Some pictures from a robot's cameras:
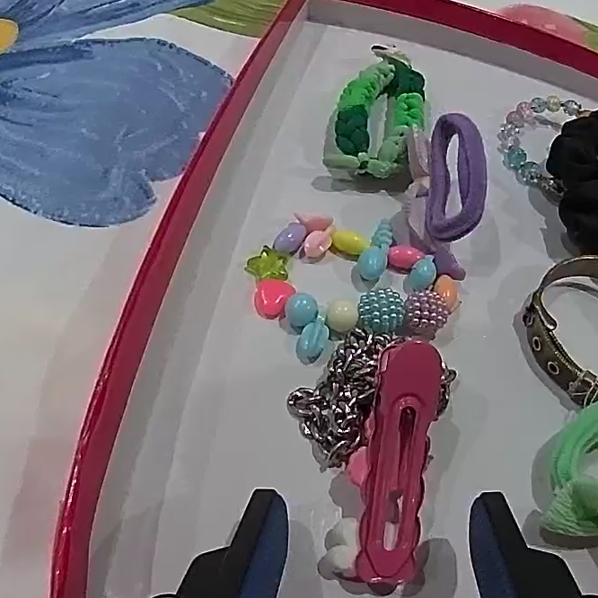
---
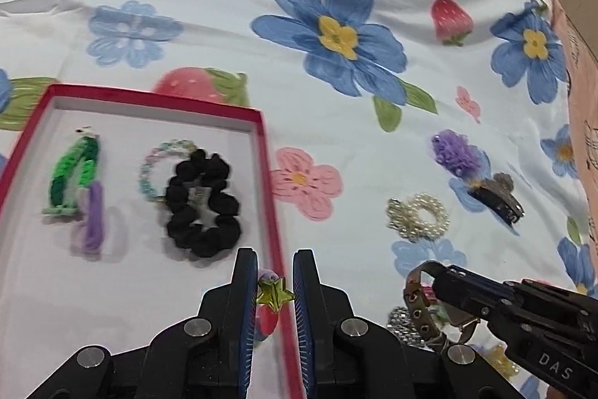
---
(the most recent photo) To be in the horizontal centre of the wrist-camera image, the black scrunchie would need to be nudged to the right.
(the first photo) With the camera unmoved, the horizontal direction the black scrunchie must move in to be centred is left.
